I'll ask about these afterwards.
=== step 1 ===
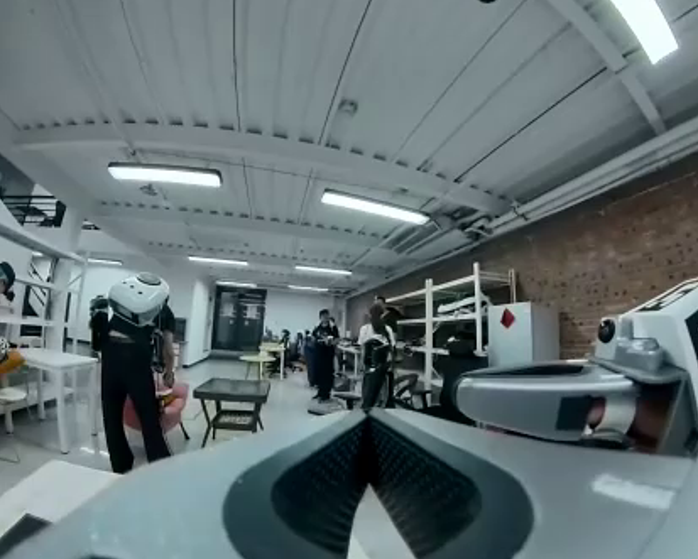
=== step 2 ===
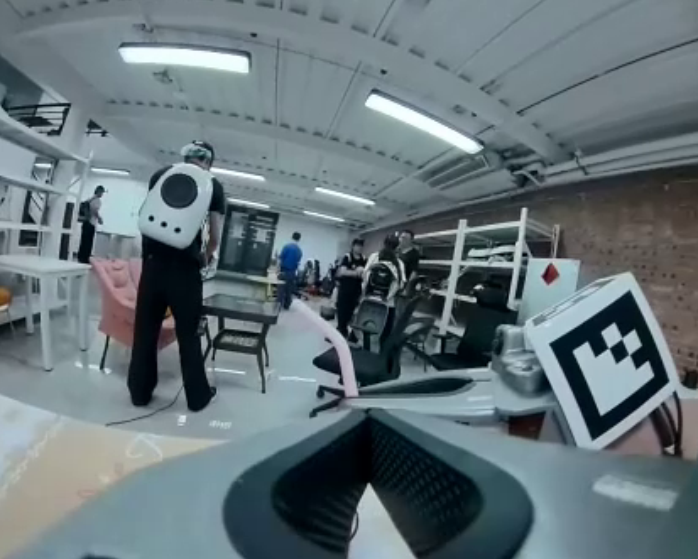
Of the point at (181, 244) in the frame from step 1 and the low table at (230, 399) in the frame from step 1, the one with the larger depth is the point at (181, 244) in the frame from step 1.
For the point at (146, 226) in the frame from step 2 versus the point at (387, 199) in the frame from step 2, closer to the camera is the point at (146, 226) in the frame from step 2.
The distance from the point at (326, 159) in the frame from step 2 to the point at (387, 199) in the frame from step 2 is 149 cm.
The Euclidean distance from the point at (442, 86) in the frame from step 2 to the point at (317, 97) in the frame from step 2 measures 147 cm.
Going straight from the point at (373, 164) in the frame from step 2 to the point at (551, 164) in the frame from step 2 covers 245 cm.
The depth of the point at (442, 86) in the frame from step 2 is 179 cm.
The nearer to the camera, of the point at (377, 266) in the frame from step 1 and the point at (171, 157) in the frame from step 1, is the point at (171, 157) in the frame from step 1.
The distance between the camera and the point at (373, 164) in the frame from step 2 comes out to 379 cm.
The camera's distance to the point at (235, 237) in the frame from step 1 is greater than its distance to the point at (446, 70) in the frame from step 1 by 333 cm.
